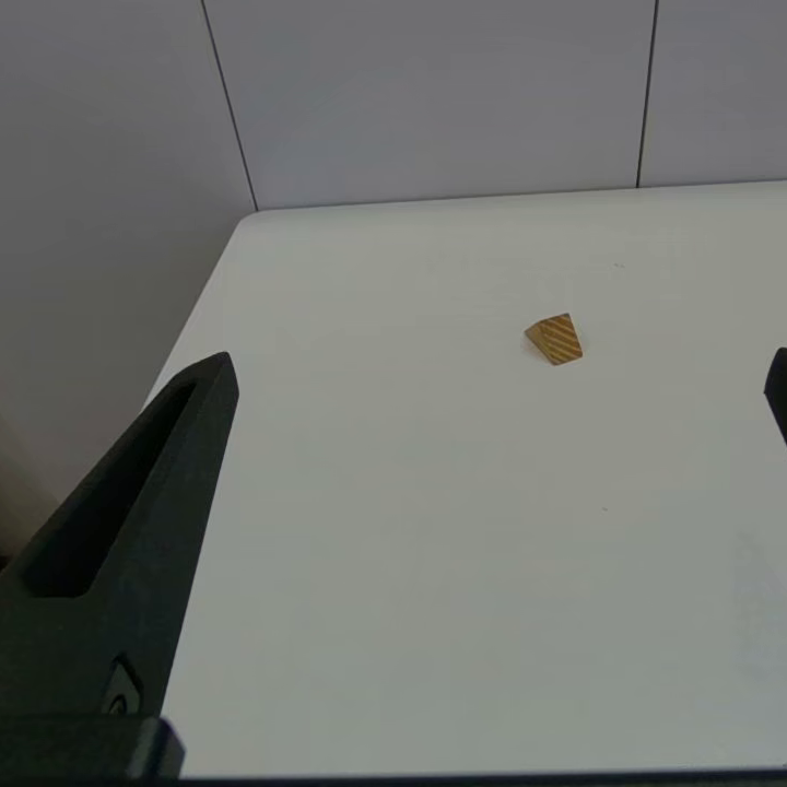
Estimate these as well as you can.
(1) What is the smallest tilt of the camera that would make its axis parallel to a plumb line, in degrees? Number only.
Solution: 50
